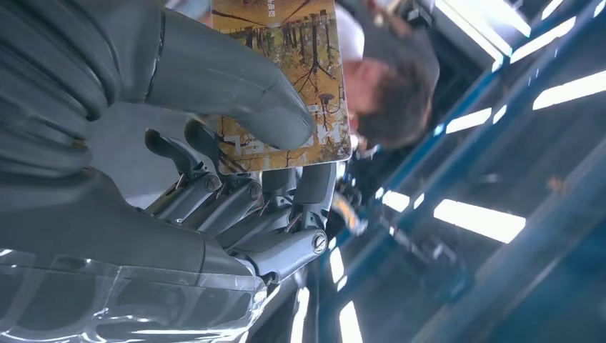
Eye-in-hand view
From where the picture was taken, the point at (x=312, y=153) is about 13.3 cm away.
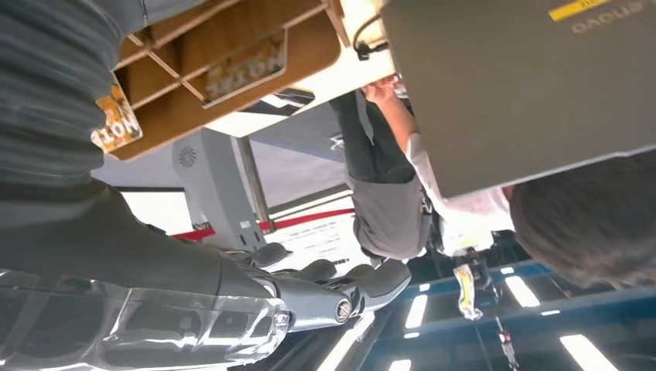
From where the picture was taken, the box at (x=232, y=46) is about 19.1 cm away.
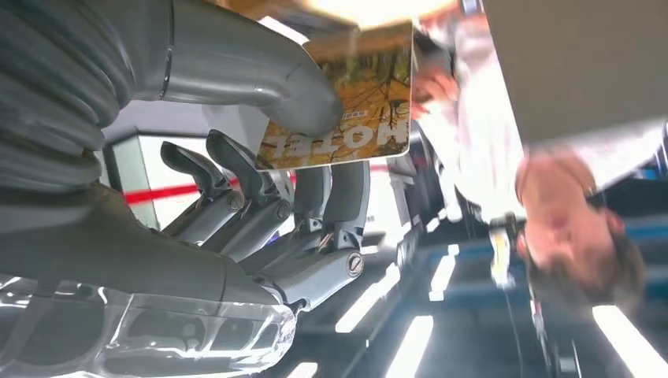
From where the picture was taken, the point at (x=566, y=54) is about 21.7 cm away.
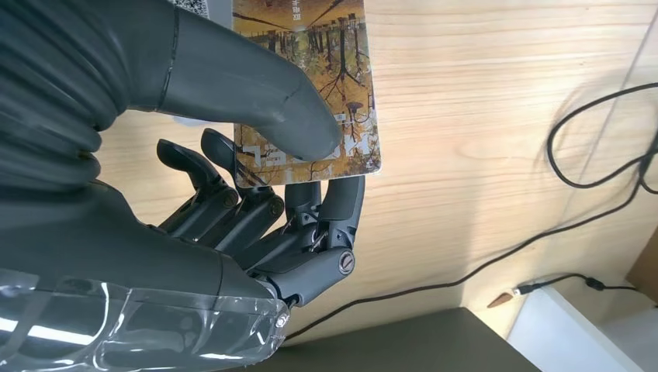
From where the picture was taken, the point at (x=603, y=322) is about 56.7 cm away.
